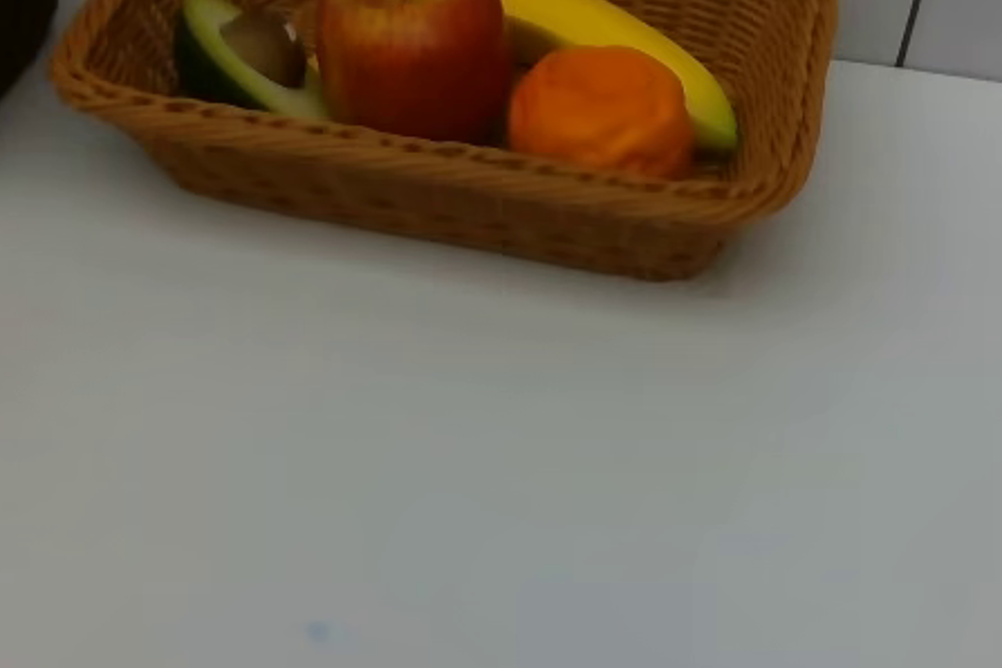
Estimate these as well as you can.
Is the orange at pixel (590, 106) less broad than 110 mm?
Yes.

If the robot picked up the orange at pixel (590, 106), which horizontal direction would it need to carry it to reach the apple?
Left.

